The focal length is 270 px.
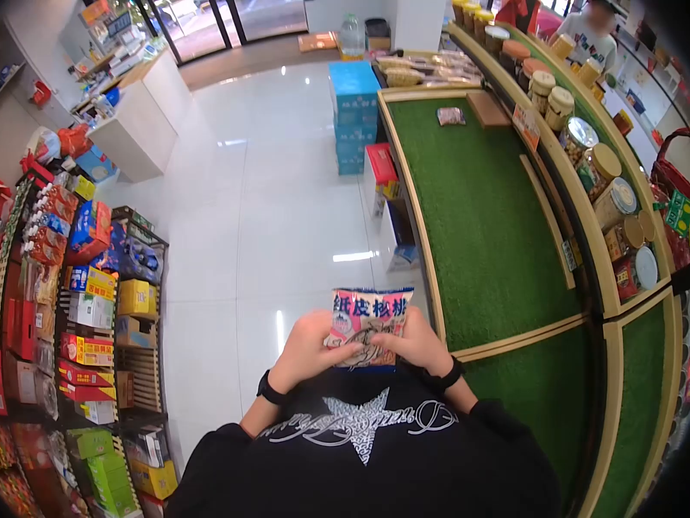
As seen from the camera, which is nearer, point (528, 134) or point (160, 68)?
point (528, 134)

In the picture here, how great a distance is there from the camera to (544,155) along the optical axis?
51.0cm

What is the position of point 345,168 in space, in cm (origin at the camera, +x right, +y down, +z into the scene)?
(1.1, -57.7, 162.5)

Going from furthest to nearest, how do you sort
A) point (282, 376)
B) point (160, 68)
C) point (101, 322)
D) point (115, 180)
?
point (115, 180) > point (160, 68) > point (101, 322) > point (282, 376)

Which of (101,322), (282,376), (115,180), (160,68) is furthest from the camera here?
(115,180)

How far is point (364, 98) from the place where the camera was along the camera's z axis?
1.145 meters

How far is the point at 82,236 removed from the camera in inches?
32.47

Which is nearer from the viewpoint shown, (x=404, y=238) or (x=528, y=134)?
(x=528, y=134)

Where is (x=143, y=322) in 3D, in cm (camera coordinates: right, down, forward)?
(-118.5, 39.3, 120.5)

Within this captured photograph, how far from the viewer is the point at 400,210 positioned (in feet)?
3.940

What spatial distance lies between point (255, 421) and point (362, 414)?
0.537 ft

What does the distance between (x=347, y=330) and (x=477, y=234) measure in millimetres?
771

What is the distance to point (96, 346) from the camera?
774mm

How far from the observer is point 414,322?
0.316m

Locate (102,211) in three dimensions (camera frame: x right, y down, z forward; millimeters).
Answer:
(-1279, -246, 943)

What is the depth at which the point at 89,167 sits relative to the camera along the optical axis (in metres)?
1.606

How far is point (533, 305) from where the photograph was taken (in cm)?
76.4

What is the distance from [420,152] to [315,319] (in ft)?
2.981

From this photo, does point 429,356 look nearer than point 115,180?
Yes

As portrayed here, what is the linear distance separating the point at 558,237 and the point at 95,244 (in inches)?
82.29

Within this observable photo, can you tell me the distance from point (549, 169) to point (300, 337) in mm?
708

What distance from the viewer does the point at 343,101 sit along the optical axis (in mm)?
1160

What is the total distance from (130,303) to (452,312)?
1.600 metres
